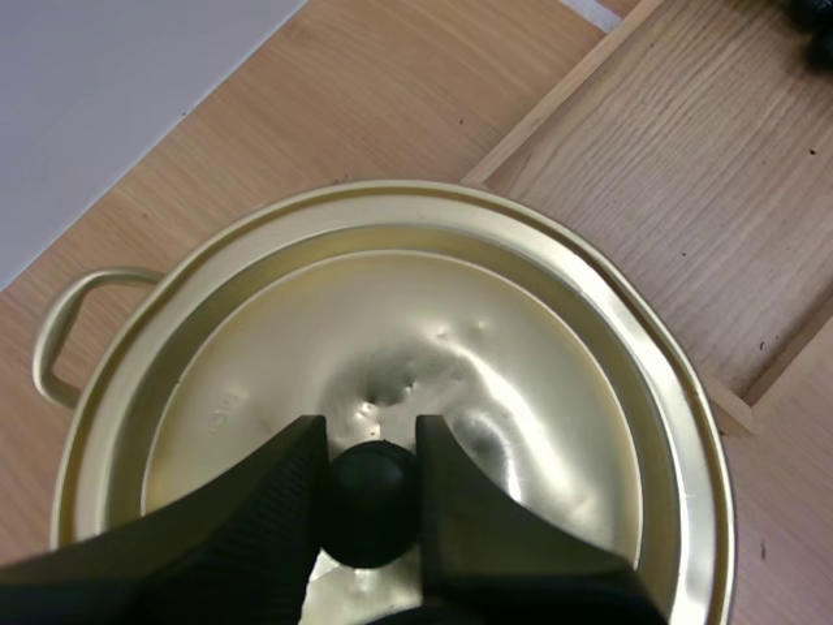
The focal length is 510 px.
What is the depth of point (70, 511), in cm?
12.9
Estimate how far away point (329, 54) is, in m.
0.277
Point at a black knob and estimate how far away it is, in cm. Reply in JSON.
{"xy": [371, 501], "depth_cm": 10.9}
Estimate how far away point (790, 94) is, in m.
0.240
